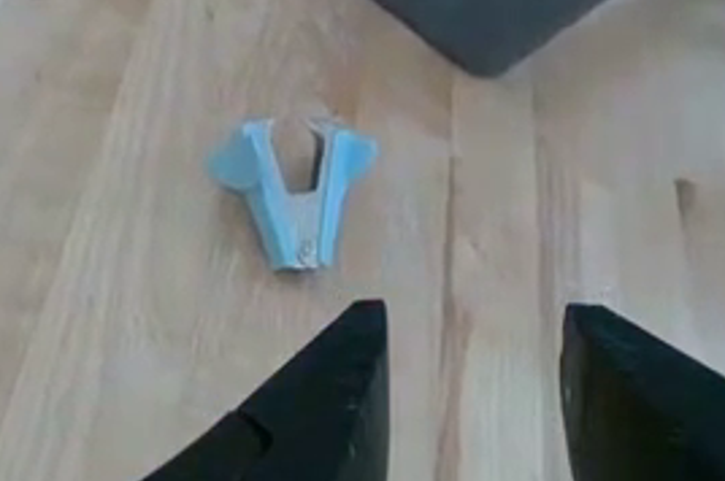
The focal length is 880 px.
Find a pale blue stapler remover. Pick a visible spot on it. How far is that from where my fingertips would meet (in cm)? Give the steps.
Where the fingertips would meet: pixel (469, 330), depth ~ 11.0 cm
Pale blue stapler remover: pixel (293, 212), depth ~ 30.5 cm
Ahead = object depth - fingertip depth = 30.5 - 11.0 = 19.5 cm
Right of the fingertips ~ -4.3 cm
Down from the fingertips ~ -0.7 cm
Total distance = sqrt(ahead**2 + right**2 + down**2) = sqrt(19.5**2 + (-4.3)**2 + (-0.7)**2) = 20.0 cm
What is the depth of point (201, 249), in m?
0.30
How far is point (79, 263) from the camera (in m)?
0.27
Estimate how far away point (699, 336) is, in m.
0.41
